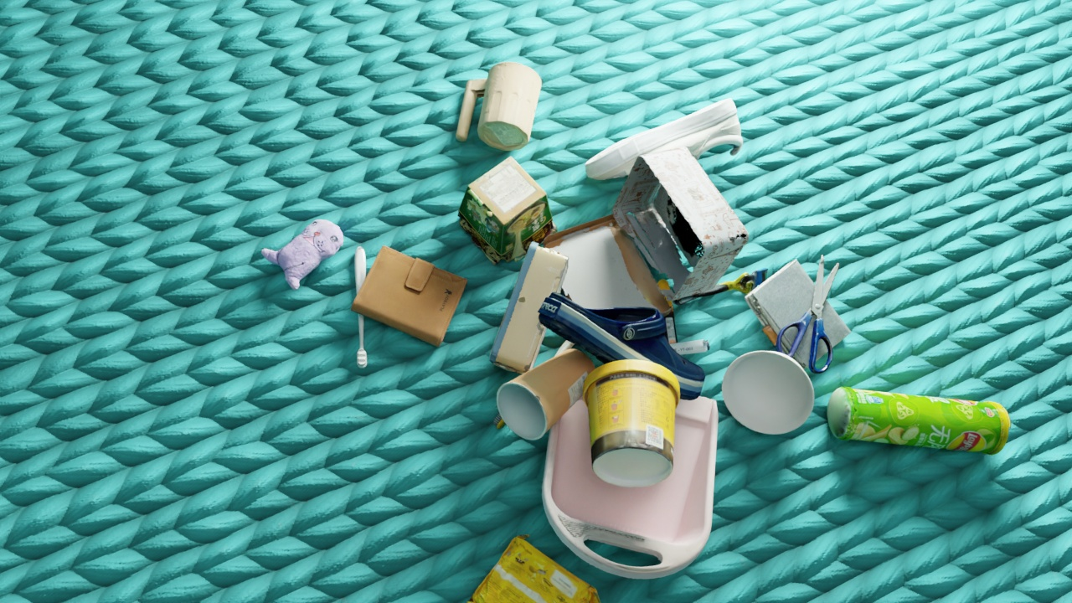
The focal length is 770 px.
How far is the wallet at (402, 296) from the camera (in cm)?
106.1
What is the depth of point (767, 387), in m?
0.995
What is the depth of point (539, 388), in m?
0.926
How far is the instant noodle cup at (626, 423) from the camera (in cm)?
91.5
